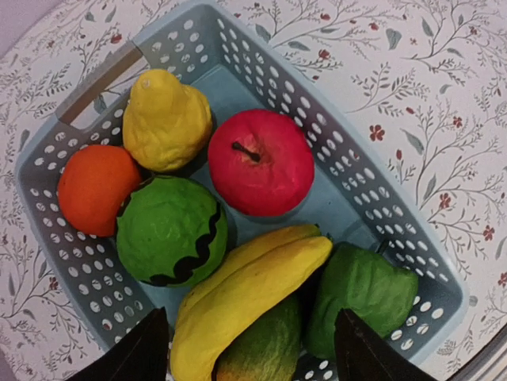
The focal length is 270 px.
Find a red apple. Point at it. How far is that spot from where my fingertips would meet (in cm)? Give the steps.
Where the fingertips would meet: pixel (251, 324), depth ≈ 9.4 cm
Red apple: pixel (259, 154), depth ≈ 16.6 cm
Ahead = object depth − fingertip depth = 16.6 − 9.4 = 7.2 cm
Right of the fingertips ≈ 0.5 cm
Down from the fingertips ≈ -7.2 cm
Total distance = √(ahead² + right² + down²) = √(7.2² + 0.5² + (-7.2)²) = 10.2 cm
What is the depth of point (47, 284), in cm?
23.2
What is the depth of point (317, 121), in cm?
16.9
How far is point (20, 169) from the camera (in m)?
0.160
